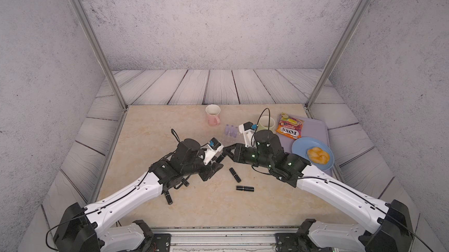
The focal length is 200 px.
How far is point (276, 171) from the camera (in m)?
0.555
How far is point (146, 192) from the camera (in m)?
0.501
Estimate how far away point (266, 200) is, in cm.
86.3
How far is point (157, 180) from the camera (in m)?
0.527
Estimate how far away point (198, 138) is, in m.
1.085
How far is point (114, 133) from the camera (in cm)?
116.1
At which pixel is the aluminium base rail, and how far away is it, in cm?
(246, 243), 75.8 cm
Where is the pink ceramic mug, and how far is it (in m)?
(213, 111), 1.086 m
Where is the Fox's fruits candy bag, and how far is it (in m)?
(289, 127), 1.079 m
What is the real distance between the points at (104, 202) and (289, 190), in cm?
75.9
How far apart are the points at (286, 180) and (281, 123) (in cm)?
62.2
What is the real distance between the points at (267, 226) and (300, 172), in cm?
42.0
